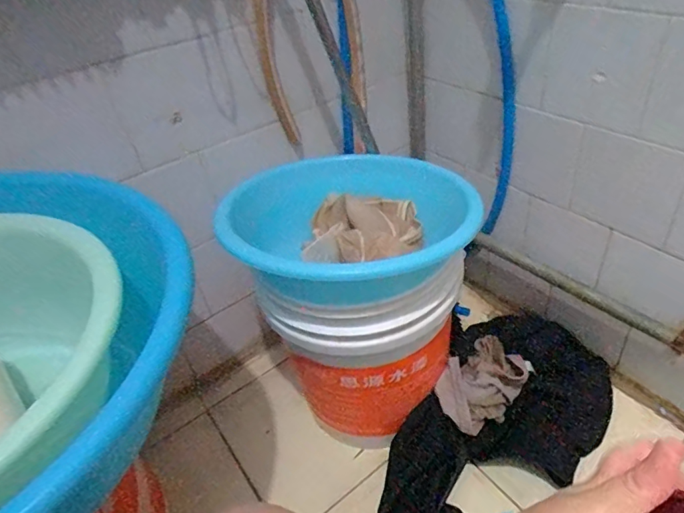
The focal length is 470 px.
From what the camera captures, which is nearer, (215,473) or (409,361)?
(409,361)

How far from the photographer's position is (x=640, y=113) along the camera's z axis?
572 mm

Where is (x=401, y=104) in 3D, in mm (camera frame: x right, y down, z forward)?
(118, -302, 924)

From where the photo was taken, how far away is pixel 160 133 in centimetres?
66.7

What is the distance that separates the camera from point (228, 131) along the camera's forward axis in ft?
2.373

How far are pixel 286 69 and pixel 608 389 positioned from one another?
76.7 cm

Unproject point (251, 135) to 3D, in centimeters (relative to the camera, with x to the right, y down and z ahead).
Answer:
(-14.1, -19.1, 75.2)

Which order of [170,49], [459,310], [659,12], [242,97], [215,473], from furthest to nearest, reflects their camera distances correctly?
[459,310] > [215,473] > [242,97] > [170,49] > [659,12]

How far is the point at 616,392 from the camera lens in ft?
2.581

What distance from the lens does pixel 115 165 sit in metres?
0.663

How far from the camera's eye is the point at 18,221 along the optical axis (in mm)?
544

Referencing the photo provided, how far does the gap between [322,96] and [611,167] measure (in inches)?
18.41

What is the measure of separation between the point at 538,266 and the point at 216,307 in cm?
59.1

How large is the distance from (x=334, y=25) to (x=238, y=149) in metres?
0.239

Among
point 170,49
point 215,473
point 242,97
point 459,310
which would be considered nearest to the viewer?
point 170,49

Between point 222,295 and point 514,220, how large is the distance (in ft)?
1.783

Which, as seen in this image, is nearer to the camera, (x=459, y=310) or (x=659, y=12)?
(x=659, y=12)

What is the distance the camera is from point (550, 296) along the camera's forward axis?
852 millimetres

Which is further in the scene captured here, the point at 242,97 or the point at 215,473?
the point at 215,473

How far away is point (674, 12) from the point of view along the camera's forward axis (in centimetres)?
49.4

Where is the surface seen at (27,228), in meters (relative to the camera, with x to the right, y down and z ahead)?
(-0.345, -0.031, 0.547)

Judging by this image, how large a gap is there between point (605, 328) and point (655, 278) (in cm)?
15.3

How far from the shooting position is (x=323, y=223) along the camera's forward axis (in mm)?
729
